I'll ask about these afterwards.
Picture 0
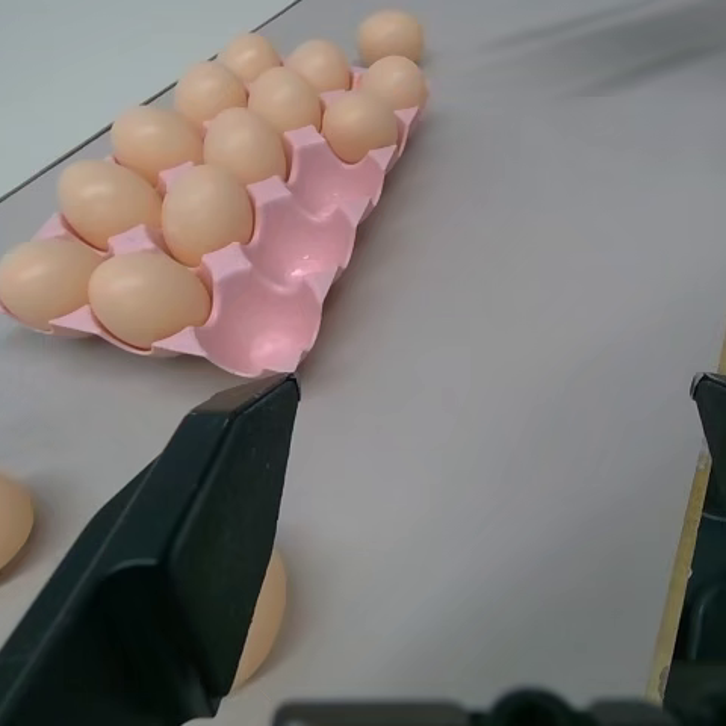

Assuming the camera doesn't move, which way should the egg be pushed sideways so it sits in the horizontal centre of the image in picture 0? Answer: right
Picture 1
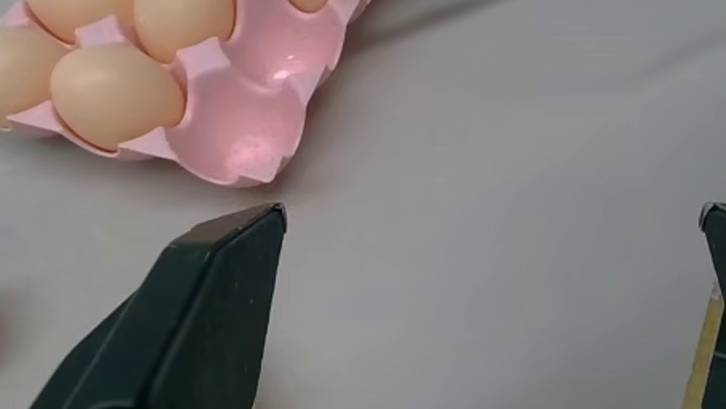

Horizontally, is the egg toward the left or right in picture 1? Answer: left
